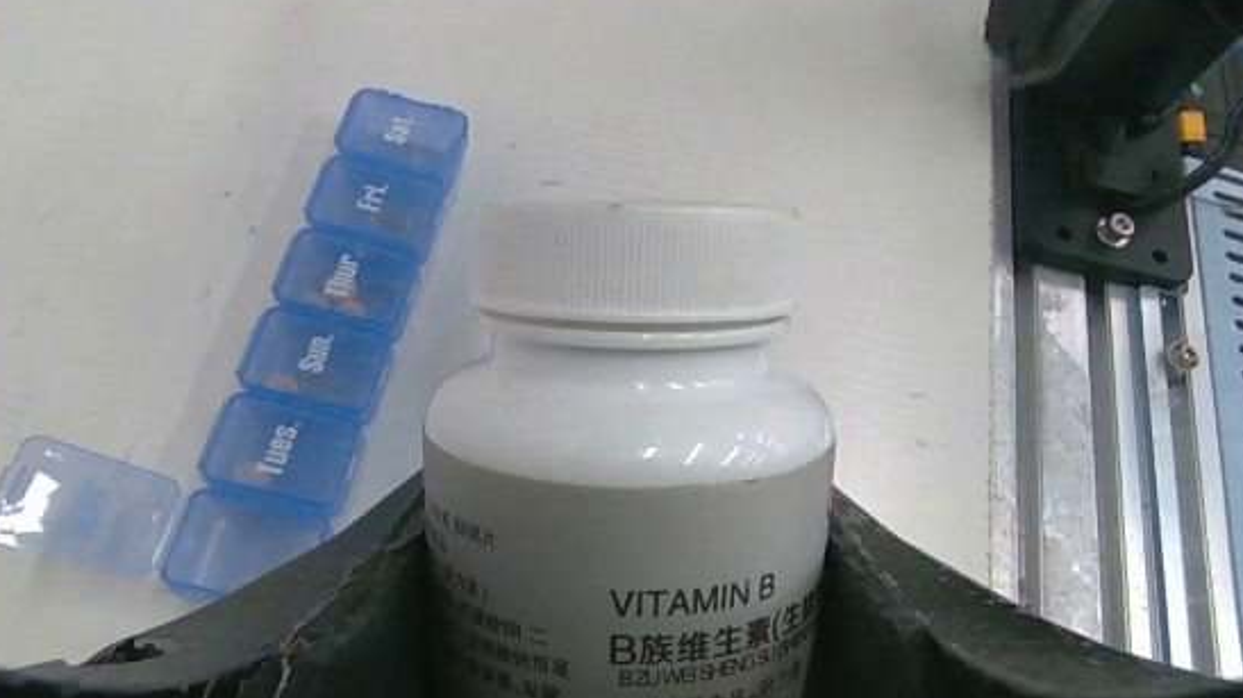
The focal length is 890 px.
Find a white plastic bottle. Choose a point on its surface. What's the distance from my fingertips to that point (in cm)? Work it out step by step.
Where the fingertips would meet: at (626, 487), depth ~ 14.9 cm
White plastic bottle: at (628, 478), depth ~ 8.7 cm
Ahead = object depth - fingertip depth = 8.7 - 14.9 = -6.2 cm
Right of the fingertips ~ 0.0 cm
Down from the fingertips ~ -0.8 cm
Distance = sqrt(ahead**2 + right**2 + down**2) = sqrt((-6.2)**2 + 0.0**2 + (-0.8)**2) = 6.3 cm
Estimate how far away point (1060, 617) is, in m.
0.287
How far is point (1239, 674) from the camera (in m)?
0.287
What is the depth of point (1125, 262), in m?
0.338
